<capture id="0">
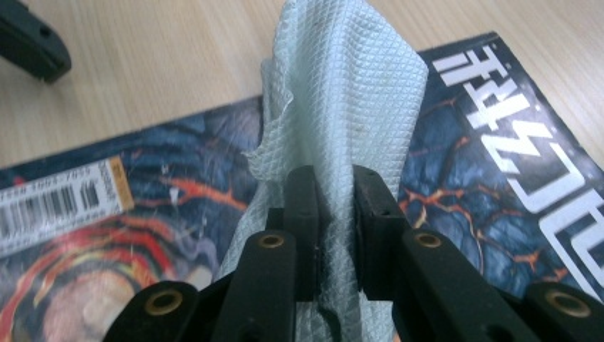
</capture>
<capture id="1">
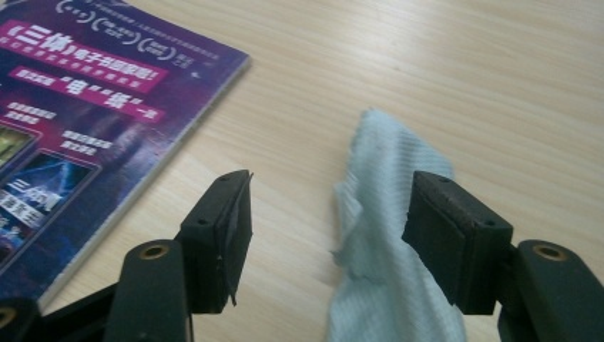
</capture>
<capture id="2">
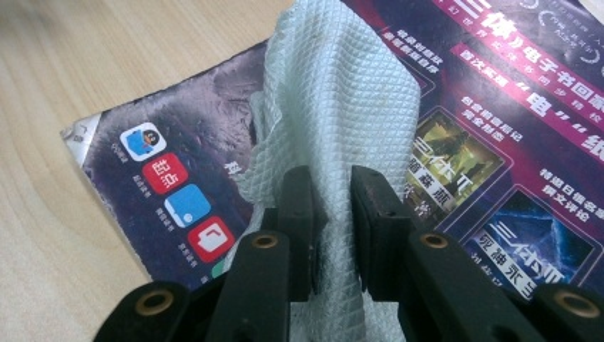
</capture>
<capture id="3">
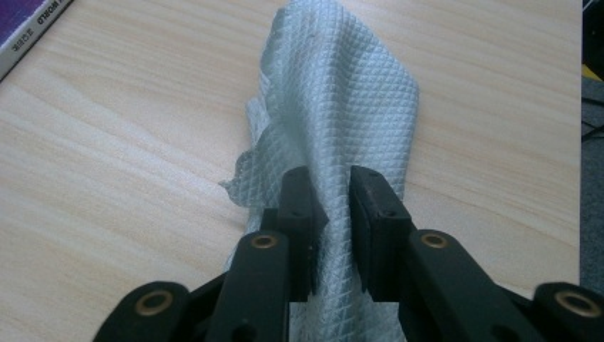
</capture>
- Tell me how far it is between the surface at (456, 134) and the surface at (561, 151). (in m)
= 0.048
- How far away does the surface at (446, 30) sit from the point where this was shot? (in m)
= 0.160
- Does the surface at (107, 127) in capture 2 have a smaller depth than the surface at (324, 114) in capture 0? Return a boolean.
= False
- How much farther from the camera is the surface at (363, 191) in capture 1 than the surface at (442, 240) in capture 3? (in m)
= 0.104
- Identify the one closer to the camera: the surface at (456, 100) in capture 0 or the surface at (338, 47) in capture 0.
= surface at (338, 47) in capture 0
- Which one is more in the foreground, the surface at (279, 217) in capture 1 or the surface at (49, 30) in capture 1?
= surface at (279, 217) in capture 1
